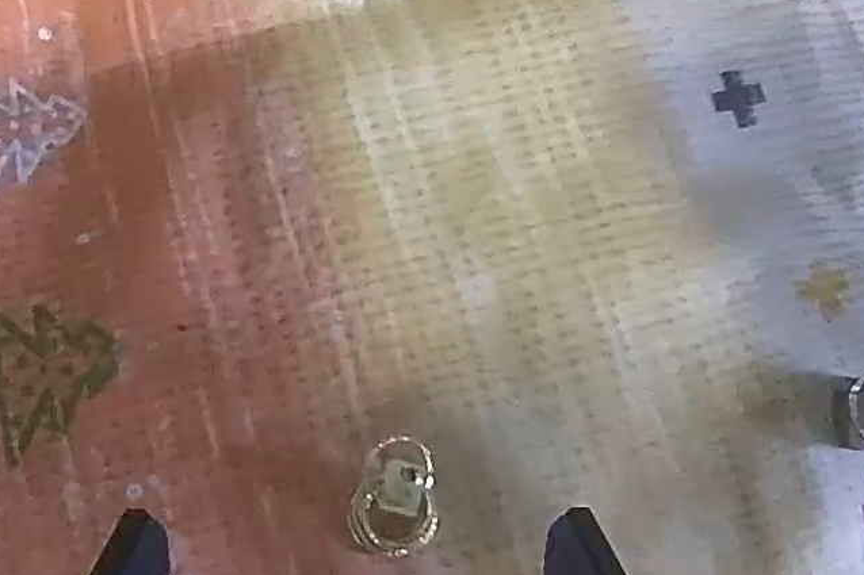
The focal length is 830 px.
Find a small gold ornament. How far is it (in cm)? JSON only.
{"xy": [398, 512], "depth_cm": 17.4}
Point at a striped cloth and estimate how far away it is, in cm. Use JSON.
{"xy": [203, 42], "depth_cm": 20.8}
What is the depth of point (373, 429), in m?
0.18
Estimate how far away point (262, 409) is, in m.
0.18
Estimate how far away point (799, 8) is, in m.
0.21
